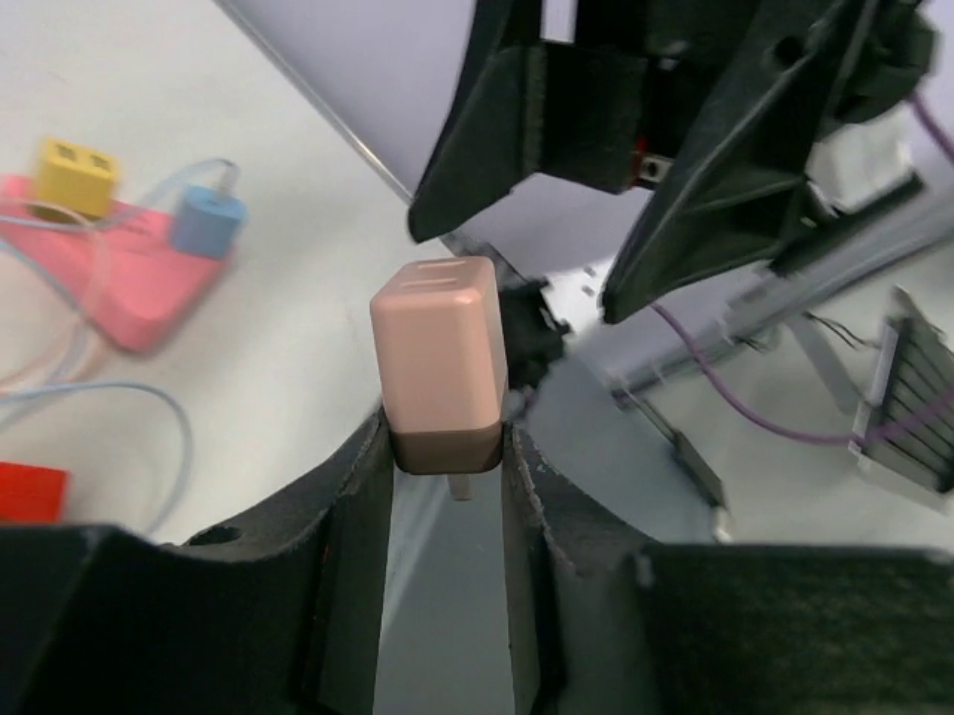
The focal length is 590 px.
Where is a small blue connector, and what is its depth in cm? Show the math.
Location: (210, 219)
Opposite edges: (196, 254), (220, 194)
Apparent size = √((220 - 196)² + (254 - 194)²) = 65 px
Physical size ≈ 4.9 cm
Distance = focal length × physical size / apparent size = 590 × 4.9 / 65 = 44.5 cm
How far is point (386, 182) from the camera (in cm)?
75.7
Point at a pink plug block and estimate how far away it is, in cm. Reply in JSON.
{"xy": [157, 282], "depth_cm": 39.0}
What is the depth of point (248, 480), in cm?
41.4
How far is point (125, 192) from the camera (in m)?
0.46
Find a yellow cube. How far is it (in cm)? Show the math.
Location: (78, 178)
Opposite edges: (67, 208), (84, 147)
Apparent size = √((84 - 67)² + (208 - 147)²) = 63 px
Physical size ≈ 3.9 cm
Distance = focal length × physical size / apparent size = 590 × 3.9 / 63 = 36.5 cm
